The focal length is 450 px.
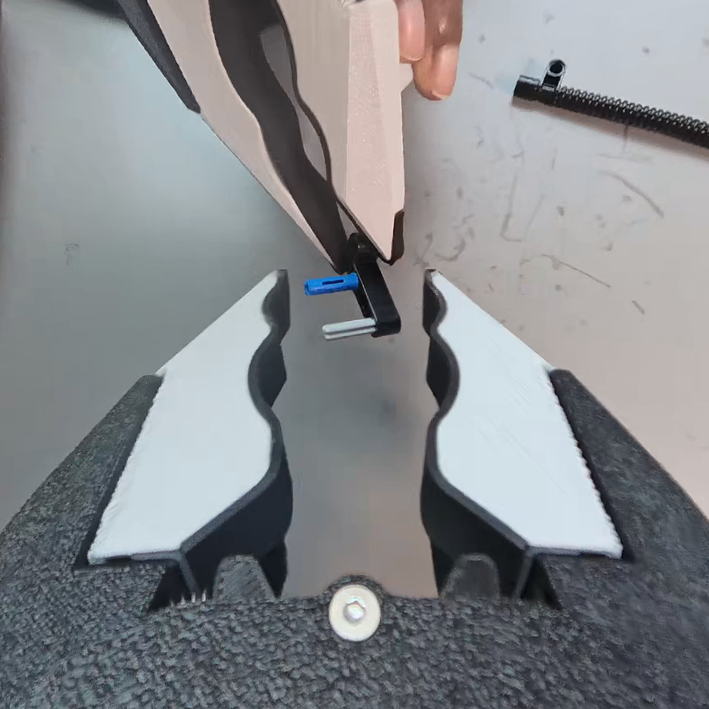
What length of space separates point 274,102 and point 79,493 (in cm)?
11.5

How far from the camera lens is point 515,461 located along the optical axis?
2.98 inches

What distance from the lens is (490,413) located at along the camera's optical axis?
85mm

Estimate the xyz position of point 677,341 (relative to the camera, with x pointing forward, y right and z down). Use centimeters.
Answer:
(15.7, 11.4, -0.6)

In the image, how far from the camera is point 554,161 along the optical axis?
168mm

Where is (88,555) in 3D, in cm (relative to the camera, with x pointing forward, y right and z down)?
(6.4, -3.6, 2.6)

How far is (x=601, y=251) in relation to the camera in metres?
0.163

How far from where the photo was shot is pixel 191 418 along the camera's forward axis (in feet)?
0.275

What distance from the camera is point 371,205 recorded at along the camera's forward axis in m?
0.122

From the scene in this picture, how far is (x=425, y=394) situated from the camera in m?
0.169

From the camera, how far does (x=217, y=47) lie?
0.385 feet

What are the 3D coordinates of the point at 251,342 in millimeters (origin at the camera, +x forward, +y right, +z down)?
(102, -22, -4)

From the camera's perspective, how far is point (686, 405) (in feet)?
0.509
